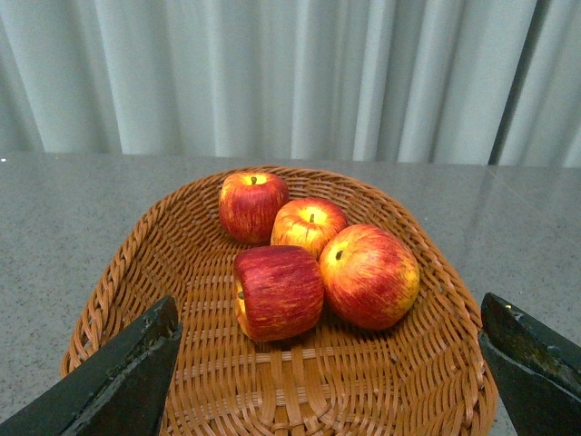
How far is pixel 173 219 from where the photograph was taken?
336 millimetres

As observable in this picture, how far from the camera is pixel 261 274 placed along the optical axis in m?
0.235

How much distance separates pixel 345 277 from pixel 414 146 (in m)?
0.459

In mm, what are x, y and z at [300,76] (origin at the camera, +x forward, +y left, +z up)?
(573, -17, 232)

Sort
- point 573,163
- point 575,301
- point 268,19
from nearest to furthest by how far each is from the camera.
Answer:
point 575,301 → point 268,19 → point 573,163

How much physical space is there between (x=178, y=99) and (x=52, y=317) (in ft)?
1.420

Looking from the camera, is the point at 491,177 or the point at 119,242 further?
the point at 491,177

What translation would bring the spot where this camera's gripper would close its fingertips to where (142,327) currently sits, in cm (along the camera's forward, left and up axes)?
(-1.6, 4.4, -0.4)

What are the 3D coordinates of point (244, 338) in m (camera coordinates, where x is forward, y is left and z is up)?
(0.265, 0.033, -0.084)

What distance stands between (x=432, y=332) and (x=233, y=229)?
0.192 meters

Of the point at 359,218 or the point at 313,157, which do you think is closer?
the point at 359,218

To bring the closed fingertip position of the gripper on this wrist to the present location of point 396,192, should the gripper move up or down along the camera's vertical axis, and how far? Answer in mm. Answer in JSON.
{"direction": "up", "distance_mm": 67}

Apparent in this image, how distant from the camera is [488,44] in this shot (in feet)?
1.807

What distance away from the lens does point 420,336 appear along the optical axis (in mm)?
240

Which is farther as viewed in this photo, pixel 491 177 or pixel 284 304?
pixel 491 177

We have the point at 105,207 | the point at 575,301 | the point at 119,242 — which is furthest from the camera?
the point at 105,207

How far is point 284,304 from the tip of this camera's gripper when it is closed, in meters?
0.134

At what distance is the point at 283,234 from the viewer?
0.298m

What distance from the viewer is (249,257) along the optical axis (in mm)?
246

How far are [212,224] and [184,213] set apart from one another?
0.115 feet

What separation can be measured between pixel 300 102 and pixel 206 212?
1.006 feet

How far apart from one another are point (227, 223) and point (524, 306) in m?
0.279

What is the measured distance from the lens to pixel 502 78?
0.565m

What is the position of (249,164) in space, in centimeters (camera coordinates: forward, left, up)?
(61.8, 7.0, 9.9)

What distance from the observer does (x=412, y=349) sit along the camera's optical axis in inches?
9.47

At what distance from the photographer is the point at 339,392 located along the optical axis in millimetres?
229

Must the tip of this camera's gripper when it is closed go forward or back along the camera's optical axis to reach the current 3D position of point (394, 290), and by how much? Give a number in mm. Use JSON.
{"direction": "forward", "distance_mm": 134}
